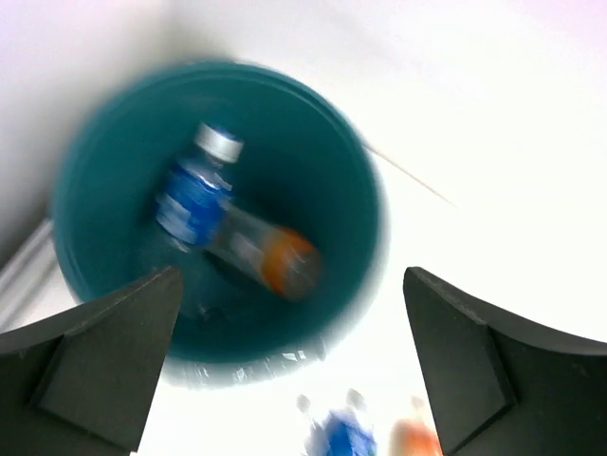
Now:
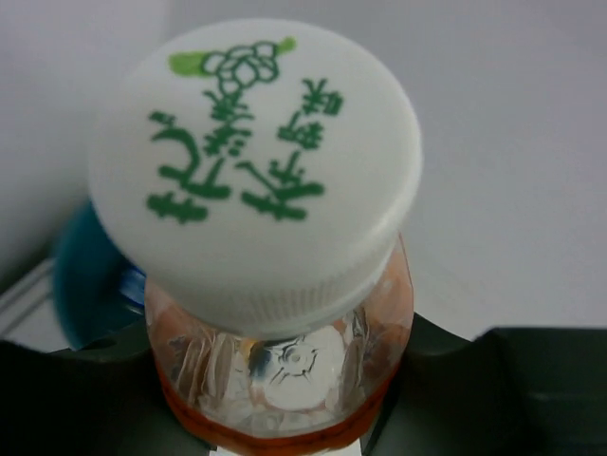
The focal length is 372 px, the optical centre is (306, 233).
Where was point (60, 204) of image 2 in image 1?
[69, 112]
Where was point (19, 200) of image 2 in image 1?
[15, 113]
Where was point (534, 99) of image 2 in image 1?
out of view
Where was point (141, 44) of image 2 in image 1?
out of view
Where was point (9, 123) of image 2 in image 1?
out of view
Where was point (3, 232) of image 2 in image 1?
[10, 153]
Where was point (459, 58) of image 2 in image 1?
out of view
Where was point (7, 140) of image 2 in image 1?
out of view
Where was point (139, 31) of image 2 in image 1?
out of view
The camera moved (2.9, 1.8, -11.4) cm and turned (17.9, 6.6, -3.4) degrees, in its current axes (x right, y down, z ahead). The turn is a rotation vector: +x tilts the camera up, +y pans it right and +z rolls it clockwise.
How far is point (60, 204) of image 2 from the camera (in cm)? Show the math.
In image 1: (69, 112)
Lens distortion: small
Corrected for the turn = (69, 112) rotated by (-17.9, -6.6, 3.4) degrees = (25, 212)
Parallax in x = 25 − 60 = -35 px
Pixels from centre = 25 − 306 = -281 px
Depth = (focal length × move right − pixels from centre × move ahead) ÷ parallax = (372 × 2.9 − (-281) × (-11.4)) ÷ (-35) = (1078.8 − 3203.4) ÷ (-35) = -2124.6 ÷ (-35) = 60.7 cm
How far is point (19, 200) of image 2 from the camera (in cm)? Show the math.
In image 1: (15, 113)
Lens distortion: small
Corrected for the turn = (15, 113) rotated by (-17.9, -6.6, 3.4) degrees = (-36, 209)
Parallax in x = -36 − 19 = -55 px
Pixels from centre = -36 − 306 = -342 px
Depth = (focal length × move right − pixels from centre × move ahead) ÷ parallax = (372 × 2.9 − (-342) × (-11.4)) ÷ (-55) = (1078.8 − 3898.8) ÷ (-55) = -2820 ÷ (-55) = 51.3 cm
